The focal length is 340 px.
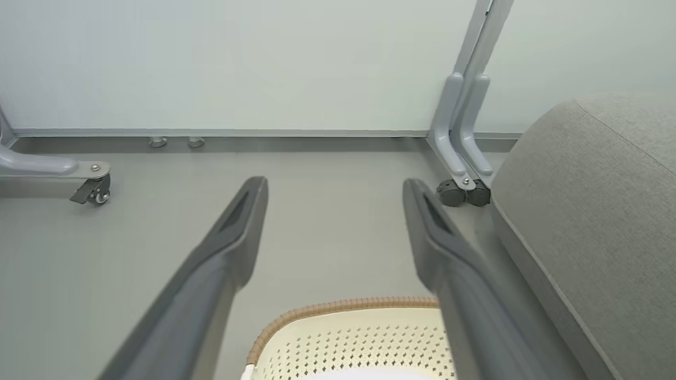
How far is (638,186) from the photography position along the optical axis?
15.96 inches

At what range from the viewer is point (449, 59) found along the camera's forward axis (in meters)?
0.735

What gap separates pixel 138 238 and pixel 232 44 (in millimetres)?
402

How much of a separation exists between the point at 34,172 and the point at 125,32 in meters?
0.304

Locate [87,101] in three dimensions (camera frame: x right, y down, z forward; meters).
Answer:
(-0.502, -0.177, 0.638)

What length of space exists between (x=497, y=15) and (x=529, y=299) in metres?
0.558

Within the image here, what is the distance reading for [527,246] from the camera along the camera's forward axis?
559 millimetres

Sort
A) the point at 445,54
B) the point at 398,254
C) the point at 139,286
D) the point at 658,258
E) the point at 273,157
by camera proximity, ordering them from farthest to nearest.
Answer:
the point at 273,157 → the point at 445,54 → the point at 398,254 → the point at 139,286 → the point at 658,258

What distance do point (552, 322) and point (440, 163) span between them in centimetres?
43.4

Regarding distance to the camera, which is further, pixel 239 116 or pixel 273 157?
pixel 273 157

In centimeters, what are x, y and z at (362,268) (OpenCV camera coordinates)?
(4.5, 14.1, 62.6)

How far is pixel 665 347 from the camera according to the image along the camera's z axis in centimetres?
36.7

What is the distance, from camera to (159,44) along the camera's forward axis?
594mm

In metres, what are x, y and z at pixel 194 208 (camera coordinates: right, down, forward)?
(-0.287, 0.037, 0.670)

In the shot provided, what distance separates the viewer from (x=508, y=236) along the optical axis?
0.611m

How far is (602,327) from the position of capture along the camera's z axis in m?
0.441

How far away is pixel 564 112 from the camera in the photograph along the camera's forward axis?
0.517m

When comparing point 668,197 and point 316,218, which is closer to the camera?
point 668,197

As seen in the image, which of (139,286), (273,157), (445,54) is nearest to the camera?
(139,286)

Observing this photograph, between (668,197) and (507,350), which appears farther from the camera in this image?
(668,197)

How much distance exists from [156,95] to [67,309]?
1.352 ft

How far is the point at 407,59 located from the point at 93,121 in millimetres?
674

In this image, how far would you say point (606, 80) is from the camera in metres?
0.851
